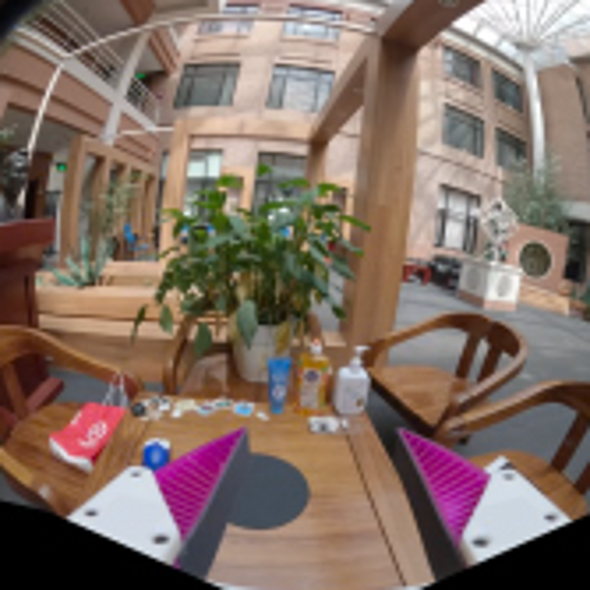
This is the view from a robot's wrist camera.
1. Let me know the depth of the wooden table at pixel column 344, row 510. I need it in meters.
Roughly 0.48 meters.
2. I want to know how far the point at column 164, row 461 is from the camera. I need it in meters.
0.54 meters from the camera.
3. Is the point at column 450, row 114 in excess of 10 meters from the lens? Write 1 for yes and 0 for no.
0
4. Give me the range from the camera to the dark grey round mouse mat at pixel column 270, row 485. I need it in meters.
0.53 meters or so.
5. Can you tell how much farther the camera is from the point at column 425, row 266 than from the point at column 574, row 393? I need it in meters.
By about 6.07 meters.
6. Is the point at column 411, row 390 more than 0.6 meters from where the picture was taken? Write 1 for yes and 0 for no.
1
